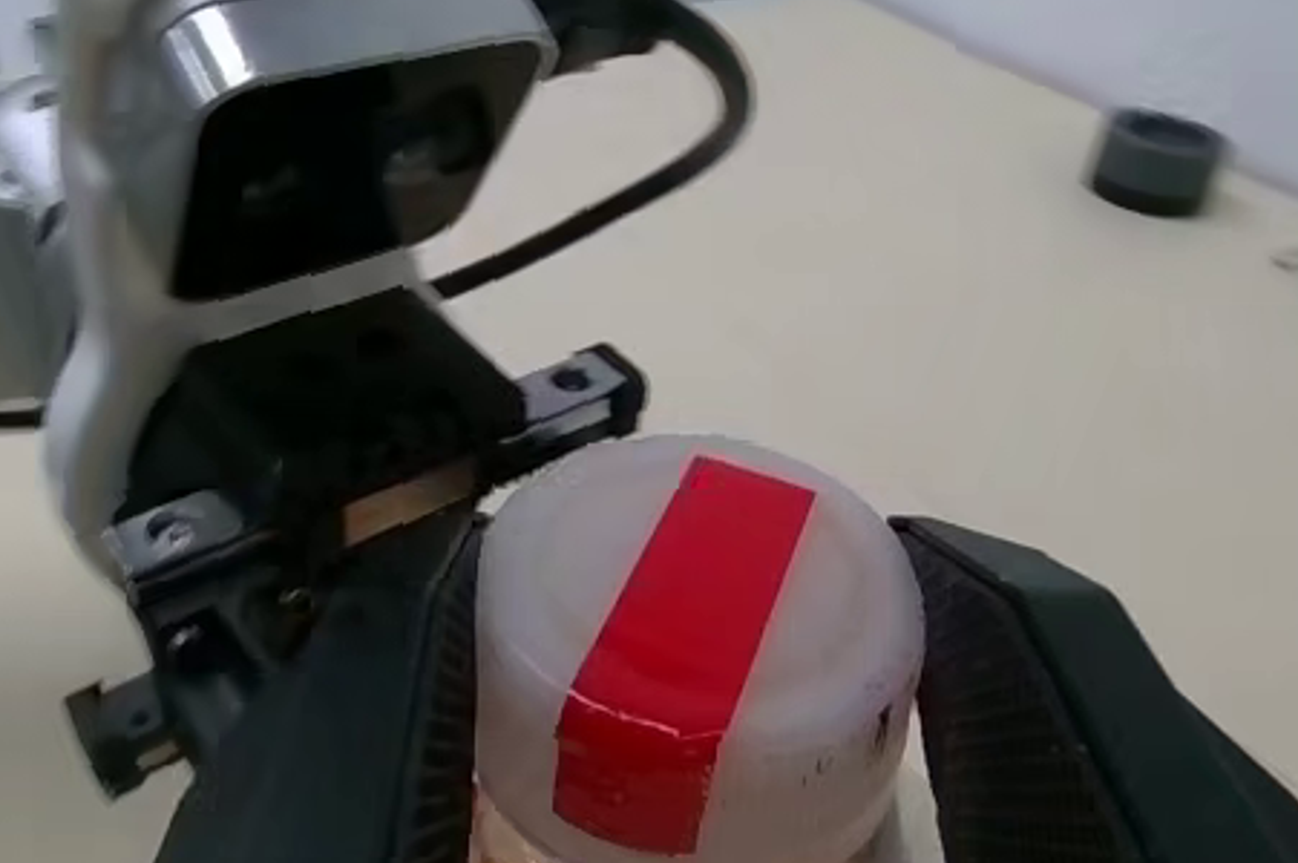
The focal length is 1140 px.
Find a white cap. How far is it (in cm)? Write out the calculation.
Position in the image: (706, 628)
Endpoints: (479, 674), (916, 674)
Apparent size = 916 - 479 = 437 px
Actual size ≈ 3.4 cm
Depth = focal length * actual size / apparent size = 1140 * 3.4 / 437 = 8.9 cm
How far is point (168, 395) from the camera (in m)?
0.159
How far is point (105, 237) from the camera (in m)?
0.141
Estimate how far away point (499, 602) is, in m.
0.091
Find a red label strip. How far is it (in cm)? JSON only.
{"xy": [660, 680], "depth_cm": 8.4}
